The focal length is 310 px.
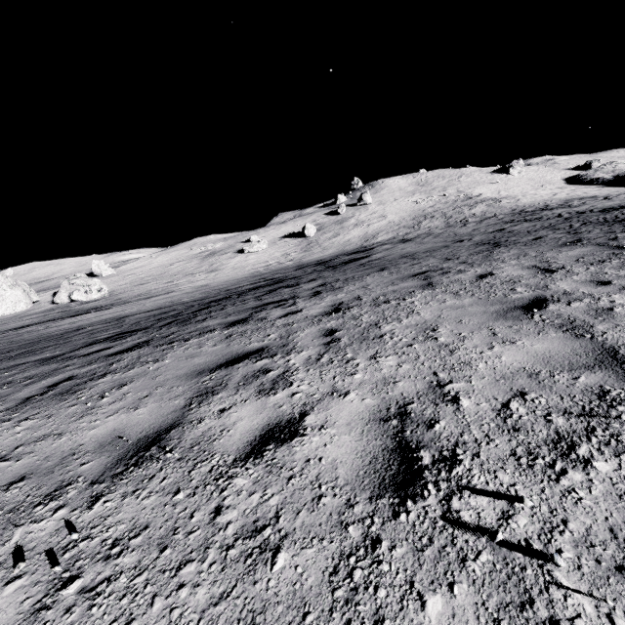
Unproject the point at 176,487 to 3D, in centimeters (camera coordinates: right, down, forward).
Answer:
(-95, 122, 218)

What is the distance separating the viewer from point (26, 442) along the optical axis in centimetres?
310

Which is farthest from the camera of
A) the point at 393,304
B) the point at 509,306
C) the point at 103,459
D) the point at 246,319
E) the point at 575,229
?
the point at 575,229

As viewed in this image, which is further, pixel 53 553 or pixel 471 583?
pixel 53 553

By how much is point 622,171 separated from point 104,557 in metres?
76.9

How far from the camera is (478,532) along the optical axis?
1549mm

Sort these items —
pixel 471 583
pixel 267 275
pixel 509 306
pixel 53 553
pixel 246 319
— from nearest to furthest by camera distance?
pixel 471 583, pixel 53 553, pixel 509 306, pixel 246 319, pixel 267 275

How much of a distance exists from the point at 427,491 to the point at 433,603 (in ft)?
1.84

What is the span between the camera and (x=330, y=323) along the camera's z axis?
5.18 meters

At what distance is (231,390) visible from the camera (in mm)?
3432

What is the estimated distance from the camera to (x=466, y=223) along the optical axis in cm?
3228

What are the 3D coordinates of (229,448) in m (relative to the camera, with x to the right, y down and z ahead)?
(-0.66, 1.09, 2.49)

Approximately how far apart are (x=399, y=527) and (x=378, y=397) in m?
1.23

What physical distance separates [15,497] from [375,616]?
2704mm

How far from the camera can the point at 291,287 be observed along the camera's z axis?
1134cm

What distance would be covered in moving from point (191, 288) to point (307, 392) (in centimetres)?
2908

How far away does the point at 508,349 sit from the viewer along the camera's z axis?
10.6 ft

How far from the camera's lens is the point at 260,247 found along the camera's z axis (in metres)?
46.1

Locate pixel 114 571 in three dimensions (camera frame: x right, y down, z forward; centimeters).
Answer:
(-106, 139, 167)

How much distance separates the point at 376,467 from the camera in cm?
206

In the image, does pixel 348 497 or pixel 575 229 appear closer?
pixel 348 497

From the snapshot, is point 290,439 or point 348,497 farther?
point 290,439

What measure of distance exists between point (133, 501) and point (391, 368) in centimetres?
245
